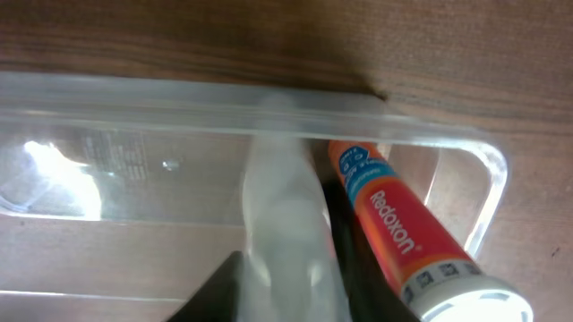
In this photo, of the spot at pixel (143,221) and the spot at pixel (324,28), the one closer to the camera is the spot at pixel (324,28).
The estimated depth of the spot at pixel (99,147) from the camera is 8.1in.
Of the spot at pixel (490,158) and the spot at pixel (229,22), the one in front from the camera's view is the spot at pixel (229,22).
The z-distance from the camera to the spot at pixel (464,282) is 3.0in.
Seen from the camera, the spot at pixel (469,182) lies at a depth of 8.7in.
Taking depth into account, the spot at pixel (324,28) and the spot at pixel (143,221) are 7.8in apart.
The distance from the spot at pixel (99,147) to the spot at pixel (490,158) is 11.2in.
